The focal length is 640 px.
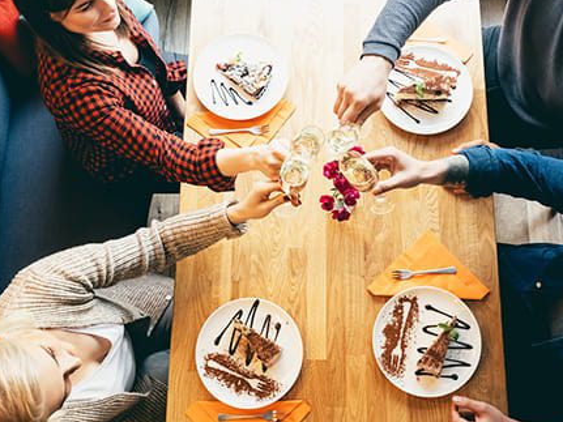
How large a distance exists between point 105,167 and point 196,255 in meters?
0.57

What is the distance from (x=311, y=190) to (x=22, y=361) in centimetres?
82

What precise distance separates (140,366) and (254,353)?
55cm

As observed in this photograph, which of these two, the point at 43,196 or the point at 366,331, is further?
the point at 43,196

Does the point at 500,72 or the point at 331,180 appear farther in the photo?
the point at 500,72

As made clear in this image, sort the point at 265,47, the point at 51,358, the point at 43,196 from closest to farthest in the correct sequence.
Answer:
the point at 51,358 → the point at 265,47 → the point at 43,196

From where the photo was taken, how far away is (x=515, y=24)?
1.95 meters

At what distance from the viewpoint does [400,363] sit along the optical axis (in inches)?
65.2

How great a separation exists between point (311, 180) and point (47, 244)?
106 cm

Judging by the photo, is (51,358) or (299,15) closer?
(51,358)

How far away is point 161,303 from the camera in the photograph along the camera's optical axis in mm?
2058

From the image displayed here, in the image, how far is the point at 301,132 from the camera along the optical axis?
1.76 meters

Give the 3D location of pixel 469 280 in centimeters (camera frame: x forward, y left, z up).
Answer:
(169, -50, -18)

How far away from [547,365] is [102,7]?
1.60m

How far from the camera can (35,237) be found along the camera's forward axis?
7.52 ft

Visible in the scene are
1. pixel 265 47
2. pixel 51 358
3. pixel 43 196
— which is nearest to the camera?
pixel 51 358

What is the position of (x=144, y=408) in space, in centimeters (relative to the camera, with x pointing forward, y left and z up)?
(195, 40, -58)

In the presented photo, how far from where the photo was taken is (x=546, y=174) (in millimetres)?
1683

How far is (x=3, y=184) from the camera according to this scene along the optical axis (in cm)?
239

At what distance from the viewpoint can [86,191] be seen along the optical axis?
2.31 meters

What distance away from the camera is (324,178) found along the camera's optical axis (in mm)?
1757

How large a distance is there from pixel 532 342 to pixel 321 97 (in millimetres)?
938

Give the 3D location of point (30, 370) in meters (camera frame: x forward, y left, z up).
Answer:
(1.48, 0.56, -0.35)
